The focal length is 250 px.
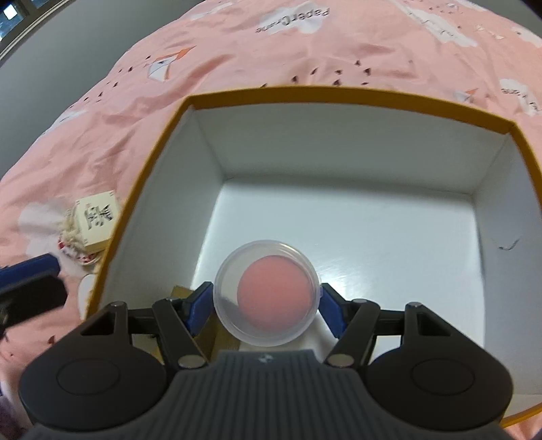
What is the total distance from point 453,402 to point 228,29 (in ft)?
2.20

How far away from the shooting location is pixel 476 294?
18.0cm

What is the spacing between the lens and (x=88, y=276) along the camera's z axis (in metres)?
0.24

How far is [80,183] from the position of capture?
280mm

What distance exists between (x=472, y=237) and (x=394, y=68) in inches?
10.50

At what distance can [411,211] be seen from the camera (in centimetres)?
23.3

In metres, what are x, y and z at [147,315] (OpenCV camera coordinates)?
(-0.045, 0.033, 0.084)

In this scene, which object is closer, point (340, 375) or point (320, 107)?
point (340, 375)

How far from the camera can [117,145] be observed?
0.30 metres

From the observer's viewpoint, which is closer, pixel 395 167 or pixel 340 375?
pixel 340 375

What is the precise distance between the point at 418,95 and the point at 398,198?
4.60 inches

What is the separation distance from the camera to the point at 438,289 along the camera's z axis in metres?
0.20

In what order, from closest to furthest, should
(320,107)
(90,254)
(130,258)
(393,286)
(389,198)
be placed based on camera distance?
(130,258) → (320,107) → (393,286) → (389,198) → (90,254)

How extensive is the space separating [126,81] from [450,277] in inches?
24.04

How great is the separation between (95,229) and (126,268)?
16.7 cm

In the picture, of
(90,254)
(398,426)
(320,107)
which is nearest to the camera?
(398,426)

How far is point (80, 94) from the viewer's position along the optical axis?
962 millimetres

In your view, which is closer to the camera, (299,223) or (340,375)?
(340,375)

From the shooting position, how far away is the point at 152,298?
0.577 ft

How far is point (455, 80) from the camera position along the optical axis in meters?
0.28

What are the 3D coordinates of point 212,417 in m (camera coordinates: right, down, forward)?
(-0.011, 0.037, 0.038)

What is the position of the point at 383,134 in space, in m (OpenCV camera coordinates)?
(0.100, -0.080, 0.193)

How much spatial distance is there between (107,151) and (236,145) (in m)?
0.20
